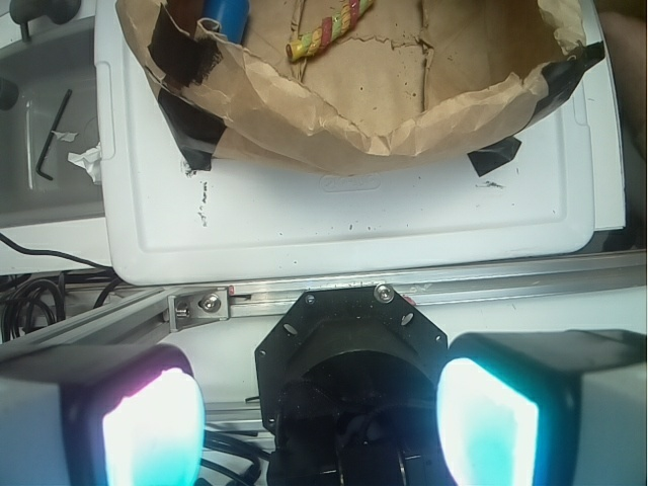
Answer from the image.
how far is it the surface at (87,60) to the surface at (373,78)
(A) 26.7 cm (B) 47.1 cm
A
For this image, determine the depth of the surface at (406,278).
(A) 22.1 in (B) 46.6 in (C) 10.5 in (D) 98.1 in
C
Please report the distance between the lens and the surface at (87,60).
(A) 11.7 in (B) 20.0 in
A
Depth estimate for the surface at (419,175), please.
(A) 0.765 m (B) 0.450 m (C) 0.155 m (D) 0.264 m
D
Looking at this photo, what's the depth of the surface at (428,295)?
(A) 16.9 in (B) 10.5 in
B
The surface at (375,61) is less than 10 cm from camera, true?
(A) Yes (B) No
B
